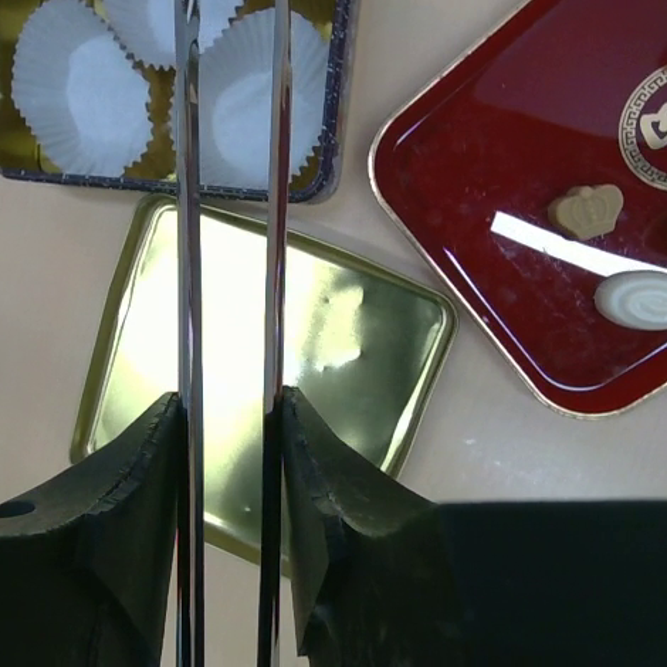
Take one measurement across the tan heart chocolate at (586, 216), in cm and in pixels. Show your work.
True size ≈ 2.3 cm
Edges: (584, 187), (588, 241)
Size in pixels = √((588 - 584)² + (241 - 187)²) = 54 px
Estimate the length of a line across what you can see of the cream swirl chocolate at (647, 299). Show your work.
True size ≈ 2.5 cm
Edges: (647, 271), (647, 329)
Size in pixels = 329 - 271 = 58 px
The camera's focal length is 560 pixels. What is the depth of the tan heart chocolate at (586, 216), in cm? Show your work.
Depth = focal length × true size / size in pixels = 560 × 2.3 / 54 = 23.9 cm
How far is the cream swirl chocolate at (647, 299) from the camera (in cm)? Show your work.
Depth = focal length × true size / size in pixels = 560 × 2.5 / 58 = 24.1 cm
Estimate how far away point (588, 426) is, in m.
0.266
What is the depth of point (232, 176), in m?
0.267
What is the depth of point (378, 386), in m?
0.288
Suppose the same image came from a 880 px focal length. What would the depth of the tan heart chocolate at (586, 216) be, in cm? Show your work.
Depth = focal length × true size / size in pixels = 880 × 2.3 / 54 = 37.5 cm
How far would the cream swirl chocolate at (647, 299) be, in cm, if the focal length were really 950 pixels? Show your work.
Depth = focal length × true size / size in pixels = 950 × 2.5 / 58 = 40.9 cm
